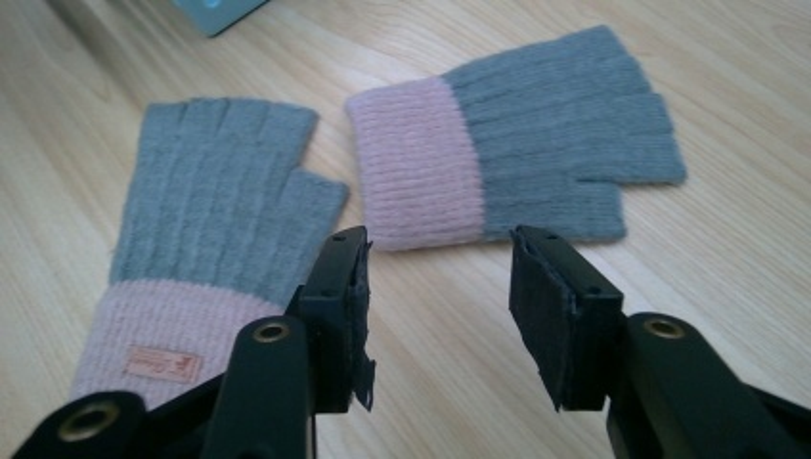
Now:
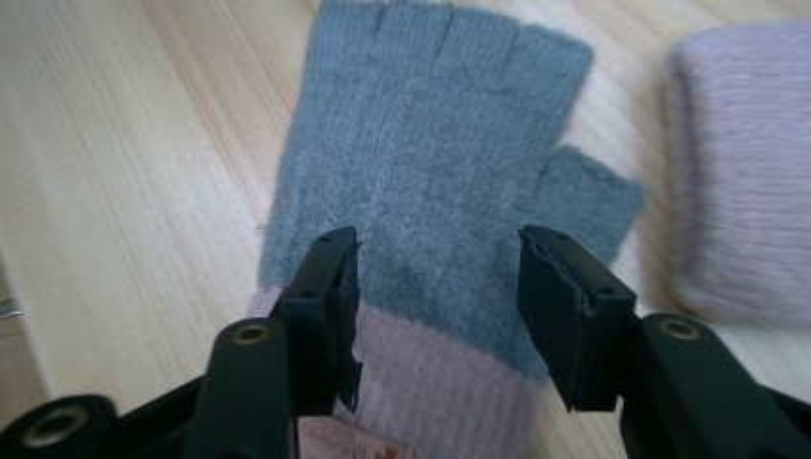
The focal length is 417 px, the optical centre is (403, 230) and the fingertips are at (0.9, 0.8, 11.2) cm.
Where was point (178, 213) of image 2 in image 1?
[56, 255]
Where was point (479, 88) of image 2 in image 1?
[243, 144]
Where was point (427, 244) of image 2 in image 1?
[212, 239]
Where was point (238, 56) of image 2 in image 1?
[95, 148]
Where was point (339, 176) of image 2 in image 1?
[158, 209]
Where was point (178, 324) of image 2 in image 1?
[56, 327]
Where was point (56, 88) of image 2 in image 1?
out of view
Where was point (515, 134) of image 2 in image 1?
[265, 167]
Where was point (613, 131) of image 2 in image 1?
[331, 155]
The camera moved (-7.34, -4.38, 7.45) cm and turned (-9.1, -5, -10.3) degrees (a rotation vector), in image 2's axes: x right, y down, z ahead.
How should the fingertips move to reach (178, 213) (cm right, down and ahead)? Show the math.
Match in image 1: (56, 255)
Lens distortion: small
Corrected for the turn = (56, 255) rotated by (9.1, 5, 10.3) degrees = (116, 133)
Shift in y = 133 - 213 = -80 px
Pixels from centre = 133 - 230 = -97 px
Depth = (focal length · move down - pixels from centre · move ahead) / shift = (417 · (-4.38) - (-97) · 7.45) / (-80) = (-1826.46 - (-722.65)) / (-80) = -1103.81 / (-80) = 13.8 cm
Right of the camera = (x - centre x) · depth / focal length = (178 - 403) · 13.8 / 417 = -7.4 cm
Down from the camera = (y - centre y) · depth / focal length = (213 - 230) · 13.8 / 417 = -0.6 cm
From the fingertips = (right, down, depth) - fingertips = (-7.4, -0.6, 13.8) - (0.9, 0.8, 11.2) = (-8.3, -1.4, 2.6) cm
Between the fingers? no
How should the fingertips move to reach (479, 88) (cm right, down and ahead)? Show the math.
Match in image 1: (243, 144)
Lens distortion: small
Corrected for the turn = (243, 144) rotated by (9.1, 5, 10.3) degrees = (300, 51)
Shift in x = 300 - 479 = -179 px
Pixels from centre = 300 - 403 = -103 px
Depth = (focal length · move right - pixels from centre · move ahead) / shift = (417 · (-7.34) - (-103) · 7.45) / (-179) = (-3060.78 - (-767.35)) / (-179) = -2293.43 / (-179) = 12.8 cm
Right of the camera = (x - centre x) · depth / focal length = (479 - 403) · 12.8 / 417 = 2.3 cm
Down from the camera = (y - centre y) · depth / focal length = (88 - 230) · 12.8 / 417 = -4.4 cm
From the fingertips = (right, down, depth) - fingertips = (2.3, -4.4, 12.8) - (0.9, 0.8, 11.2) = (1.4, -5.2, 1.6) cm
Between the fingers? no
